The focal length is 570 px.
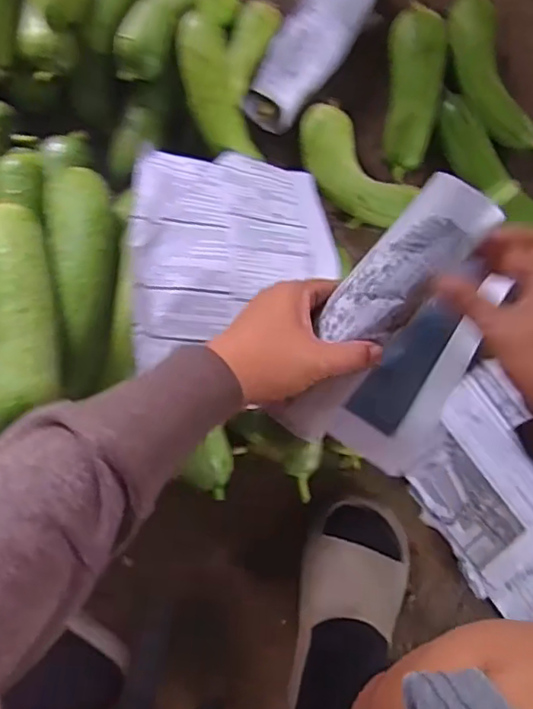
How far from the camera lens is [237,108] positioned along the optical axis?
0.59 meters

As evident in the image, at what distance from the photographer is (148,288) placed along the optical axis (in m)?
0.47

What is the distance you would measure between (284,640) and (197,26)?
62.8 centimetres

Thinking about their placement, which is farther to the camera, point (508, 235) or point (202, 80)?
point (202, 80)

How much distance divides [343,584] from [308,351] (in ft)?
1.06

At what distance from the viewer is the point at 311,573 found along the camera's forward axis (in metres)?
0.58

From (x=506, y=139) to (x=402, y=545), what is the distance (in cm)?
45.6

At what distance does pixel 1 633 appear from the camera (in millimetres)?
244

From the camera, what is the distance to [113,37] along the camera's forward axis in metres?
0.55

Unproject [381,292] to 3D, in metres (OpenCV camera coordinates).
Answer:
(0.074, -0.040, 0.364)

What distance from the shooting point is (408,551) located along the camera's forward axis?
1.947 ft

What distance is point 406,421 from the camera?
0.43m

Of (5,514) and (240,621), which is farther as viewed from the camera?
(240,621)

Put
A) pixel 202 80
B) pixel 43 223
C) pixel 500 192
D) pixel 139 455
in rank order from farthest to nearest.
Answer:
pixel 202 80 → pixel 43 223 → pixel 500 192 → pixel 139 455

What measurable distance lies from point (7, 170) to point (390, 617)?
0.56 meters

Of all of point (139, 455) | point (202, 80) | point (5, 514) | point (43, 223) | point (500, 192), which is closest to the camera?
point (5, 514)

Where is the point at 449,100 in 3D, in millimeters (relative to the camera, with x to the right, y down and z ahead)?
(196, -273, 608)

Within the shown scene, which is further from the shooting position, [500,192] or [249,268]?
[249,268]

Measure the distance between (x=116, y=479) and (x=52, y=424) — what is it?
47 millimetres

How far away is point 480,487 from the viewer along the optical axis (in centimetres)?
61.3

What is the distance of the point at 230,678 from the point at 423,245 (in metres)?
0.48

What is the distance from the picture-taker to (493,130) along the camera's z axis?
62.6cm

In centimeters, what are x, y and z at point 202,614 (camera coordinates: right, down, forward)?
(-6.8, 27.7, 60.4)
